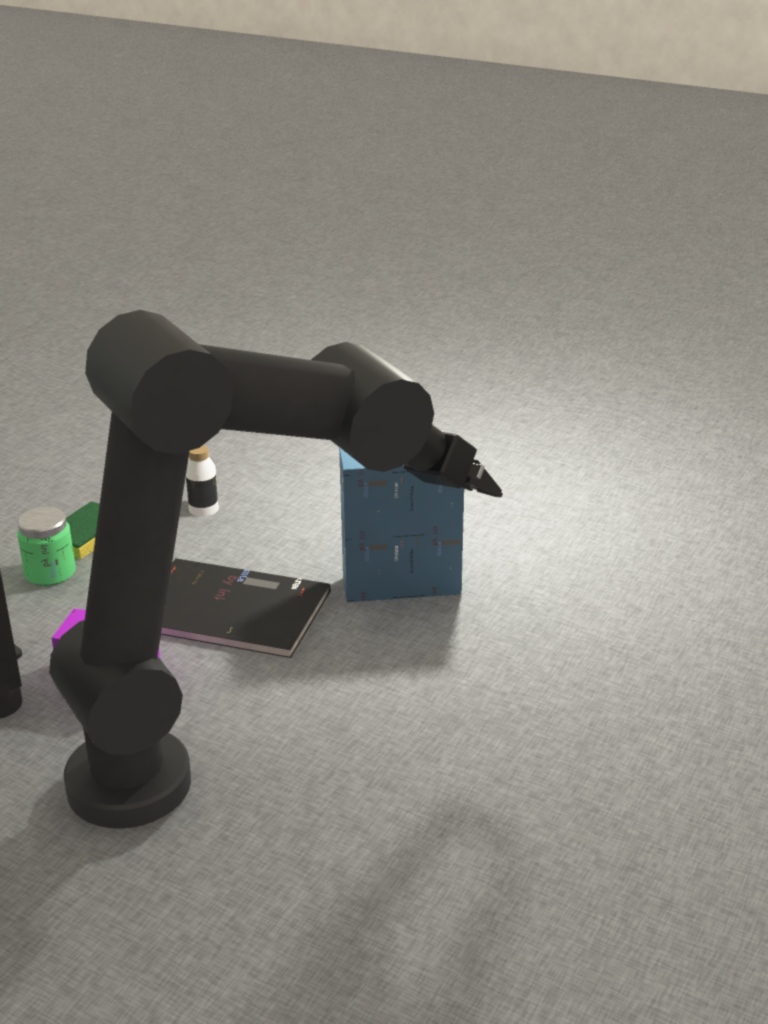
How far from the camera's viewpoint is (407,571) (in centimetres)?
185.2

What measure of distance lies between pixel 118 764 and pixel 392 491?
0.527m

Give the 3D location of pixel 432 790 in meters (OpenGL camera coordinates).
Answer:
(0.056, -0.320, -1.542)

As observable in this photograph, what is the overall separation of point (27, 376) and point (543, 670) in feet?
4.125

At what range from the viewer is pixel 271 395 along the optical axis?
4.496ft

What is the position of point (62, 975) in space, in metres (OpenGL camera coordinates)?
(-0.316, -0.456, -1.321)

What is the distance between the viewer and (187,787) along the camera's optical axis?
1533mm

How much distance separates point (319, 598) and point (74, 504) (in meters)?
0.488

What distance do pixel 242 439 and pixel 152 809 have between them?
36.21 inches

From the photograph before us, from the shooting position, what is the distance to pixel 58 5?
18.223ft

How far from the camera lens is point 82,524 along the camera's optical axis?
200.3 centimetres

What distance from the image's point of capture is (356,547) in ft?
5.979

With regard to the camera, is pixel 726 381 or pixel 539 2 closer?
pixel 726 381

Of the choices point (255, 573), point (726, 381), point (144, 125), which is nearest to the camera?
point (255, 573)

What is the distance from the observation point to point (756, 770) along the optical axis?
1567 mm

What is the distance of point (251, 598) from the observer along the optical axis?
1855mm

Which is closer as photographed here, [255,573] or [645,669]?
[645,669]
